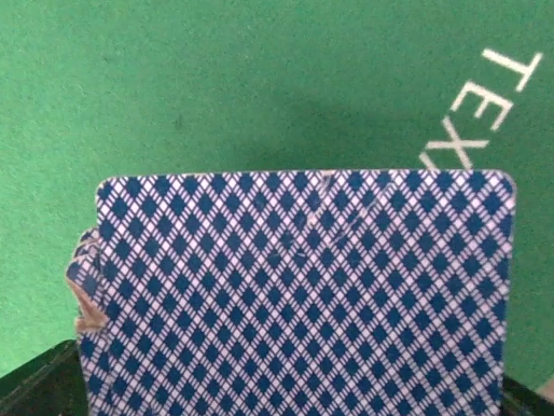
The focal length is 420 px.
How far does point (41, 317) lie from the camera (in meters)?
0.10

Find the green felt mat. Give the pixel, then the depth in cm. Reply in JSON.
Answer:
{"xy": [179, 65], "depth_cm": 8.9}

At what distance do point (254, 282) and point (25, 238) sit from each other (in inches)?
2.72

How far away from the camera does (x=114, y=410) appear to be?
2.59 inches

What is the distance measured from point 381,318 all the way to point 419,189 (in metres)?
0.02

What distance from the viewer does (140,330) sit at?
64mm

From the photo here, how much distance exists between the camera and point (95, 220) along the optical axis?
0.10 meters

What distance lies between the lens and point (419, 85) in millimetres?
86

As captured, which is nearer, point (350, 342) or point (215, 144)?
point (350, 342)

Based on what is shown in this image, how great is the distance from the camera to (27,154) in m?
0.10

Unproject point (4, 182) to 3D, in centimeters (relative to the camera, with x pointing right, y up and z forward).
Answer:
(-6.6, 0.6, 9.7)

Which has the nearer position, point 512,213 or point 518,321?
point 512,213

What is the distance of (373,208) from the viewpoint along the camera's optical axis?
62 mm

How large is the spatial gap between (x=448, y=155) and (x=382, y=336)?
0.04 metres

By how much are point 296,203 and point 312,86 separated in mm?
36

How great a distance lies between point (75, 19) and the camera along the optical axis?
89 mm

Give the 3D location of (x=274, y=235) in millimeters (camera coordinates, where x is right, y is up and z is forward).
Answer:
(0, -4, 62)
